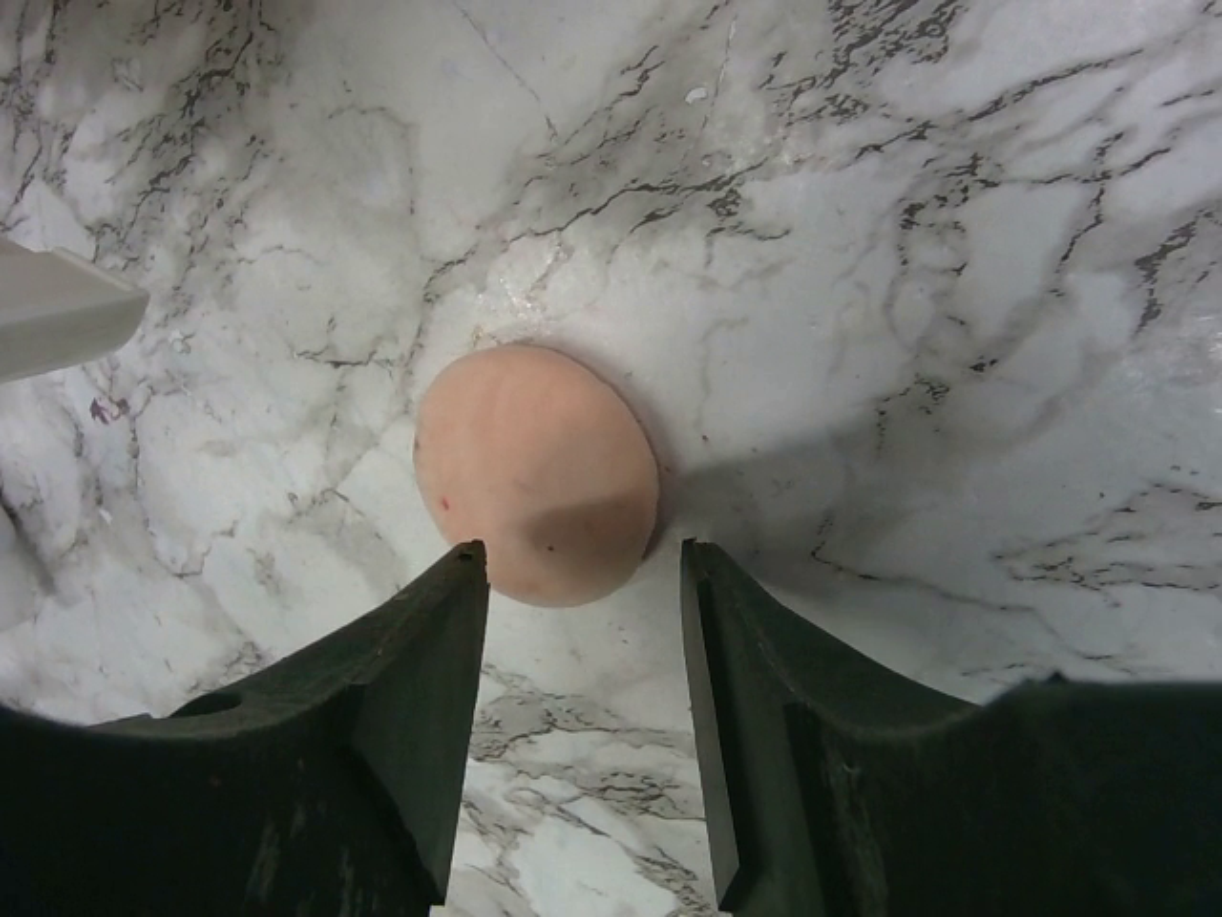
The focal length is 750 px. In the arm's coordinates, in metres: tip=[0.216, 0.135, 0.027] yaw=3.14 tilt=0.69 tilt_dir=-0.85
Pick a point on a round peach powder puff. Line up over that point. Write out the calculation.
Round peach powder puff: at (541, 472)
Spot straight below the gripper: (601, 550)
Offset right in the picture ≈ -0.012 m
Offset up in the picture ≈ 0.015 m
Picture right, in the arm's axes = (cos(yaw), sin(yaw)) = (cos(3.14), sin(3.14)) = (-1.000, 0.002)
Picture up, in the arm's axes = (-sin(yaw), cos(yaw)) = (-0.002, -1.000)
Move = offset right * picture right + offset up * picture up = -0.012 * (-1.000, 0.002) + 0.015 * (-0.002, -1.000) = (0.012, -0.015) m
New position = tip + move = (0.216, 0.135) + (0.012, -0.015) = (0.228, 0.120) m
Distance to move = sqrt(0.012^2 + (-0.015)^2) = 0.019 m
Lined up already (within 0.02 m)? 0.019 < 0.02, so yes
